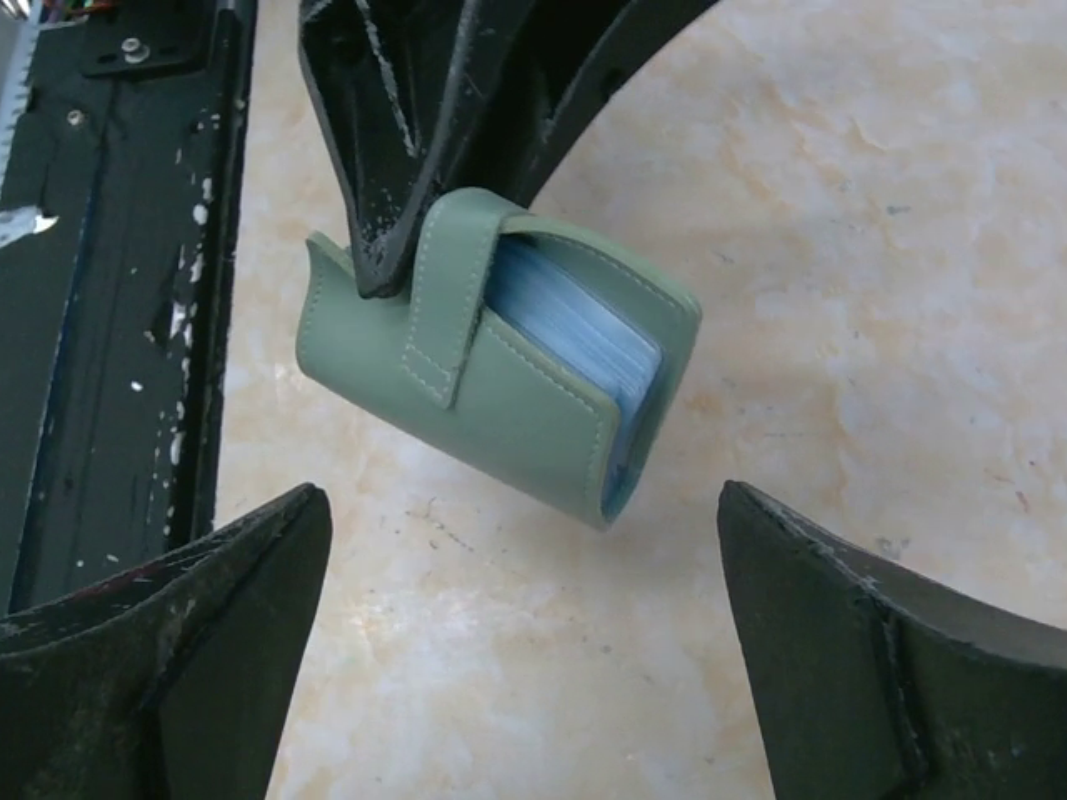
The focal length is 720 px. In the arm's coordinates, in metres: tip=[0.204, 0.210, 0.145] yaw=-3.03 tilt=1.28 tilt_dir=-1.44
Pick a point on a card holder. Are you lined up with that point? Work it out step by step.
Card holder: pixel (470, 379)
Spot straight below the gripper: (552, 602)
Error right in the image ≈ -0.012 m
Error up in the image ≈ 0.029 m
Image right, in the arm's axes = (cos(yaw), sin(yaw)) = (cos(-3.03), sin(-3.03)) = (-0.994, -0.111)
Image up, in the arm's axes = (-sin(yaw), cos(yaw)) = (0.111, -0.994)
Move = error right * image right + error up * image up = -0.012 * (-0.994, -0.111) + 0.029 * (0.111, -0.994) = (0.015, -0.027) m
Target = tip + move = (0.204, 0.210) + (0.015, -0.027) = (0.219, 0.183) m
Distance to move = sqrt(0.015^2 + (-0.027)^2) = 0.031 m
Lined up (within 0.02 m)? 0.031 >= 0.02, so no
